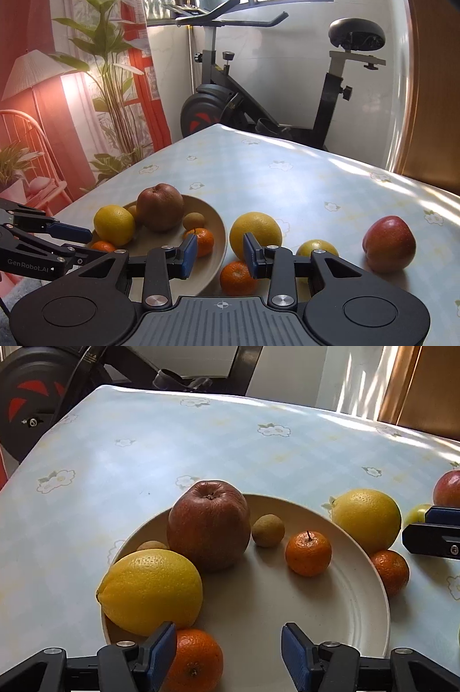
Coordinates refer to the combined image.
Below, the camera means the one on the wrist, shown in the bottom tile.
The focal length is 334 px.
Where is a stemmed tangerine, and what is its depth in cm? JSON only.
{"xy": [308, 554], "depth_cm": 24.6}
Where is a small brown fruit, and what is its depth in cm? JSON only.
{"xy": [268, 530], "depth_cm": 26.6}
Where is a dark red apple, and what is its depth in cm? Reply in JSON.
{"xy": [209, 531], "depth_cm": 22.2}
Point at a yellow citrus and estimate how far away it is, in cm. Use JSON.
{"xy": [366, 519], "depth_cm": 25.6}
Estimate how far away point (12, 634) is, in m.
0.209
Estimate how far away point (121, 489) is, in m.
0.324
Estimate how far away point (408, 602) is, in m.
0.256
